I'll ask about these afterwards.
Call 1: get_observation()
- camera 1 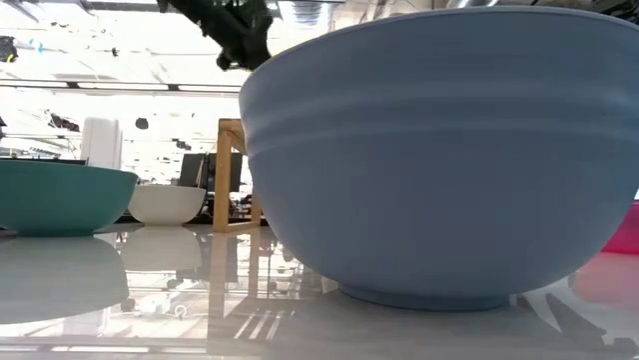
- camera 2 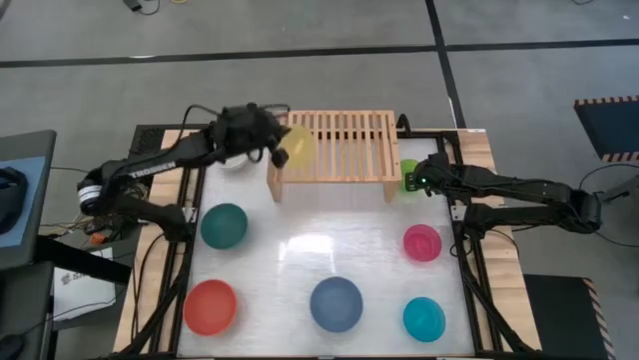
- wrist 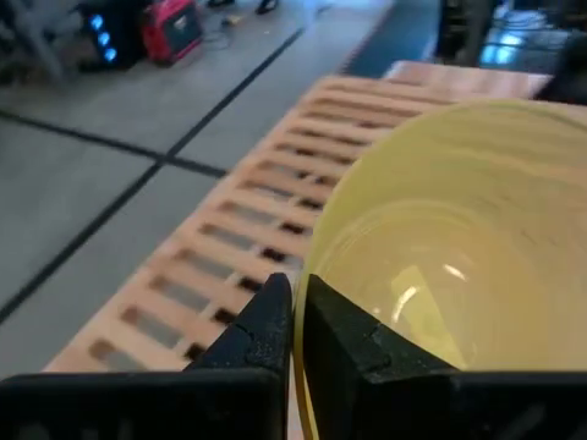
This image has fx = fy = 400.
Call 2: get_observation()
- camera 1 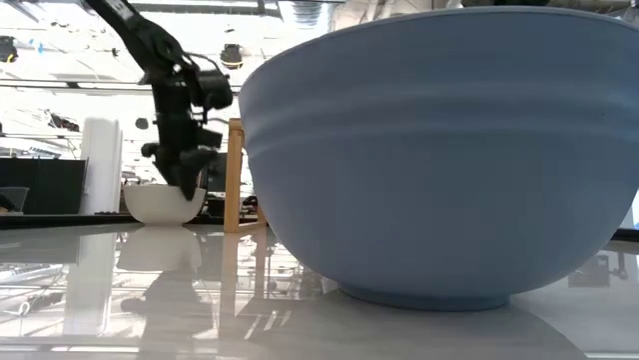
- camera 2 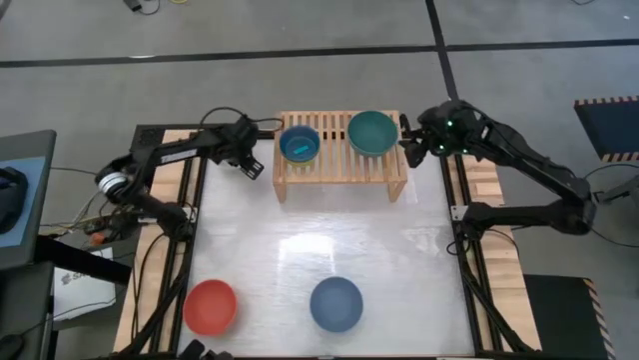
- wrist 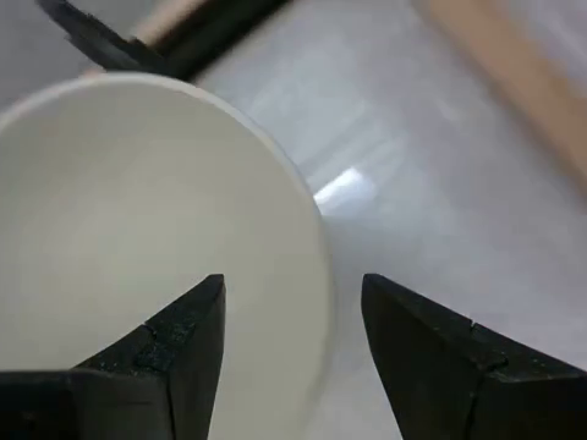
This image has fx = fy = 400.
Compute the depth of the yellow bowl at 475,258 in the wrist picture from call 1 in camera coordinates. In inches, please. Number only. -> 6.1
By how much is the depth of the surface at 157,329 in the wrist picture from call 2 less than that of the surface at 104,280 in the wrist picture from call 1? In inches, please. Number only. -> 59.3
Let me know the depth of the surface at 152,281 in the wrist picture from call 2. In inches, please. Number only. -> 6.7
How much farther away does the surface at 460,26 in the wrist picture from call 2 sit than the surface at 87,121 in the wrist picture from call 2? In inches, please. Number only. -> 2.6
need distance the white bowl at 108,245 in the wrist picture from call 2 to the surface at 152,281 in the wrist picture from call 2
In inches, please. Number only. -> 1.0
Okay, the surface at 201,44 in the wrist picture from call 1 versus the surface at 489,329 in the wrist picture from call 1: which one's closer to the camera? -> surface at 489,329 in the wrist picture from call 1
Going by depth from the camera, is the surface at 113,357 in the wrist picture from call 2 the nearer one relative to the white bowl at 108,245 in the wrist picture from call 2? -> Yes
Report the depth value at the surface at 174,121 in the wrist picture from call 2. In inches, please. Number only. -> 5.9
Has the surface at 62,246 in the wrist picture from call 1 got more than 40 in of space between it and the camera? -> Yes
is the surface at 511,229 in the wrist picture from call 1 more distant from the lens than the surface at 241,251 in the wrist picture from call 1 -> No
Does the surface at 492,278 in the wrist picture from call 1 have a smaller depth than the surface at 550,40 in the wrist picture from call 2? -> Yes
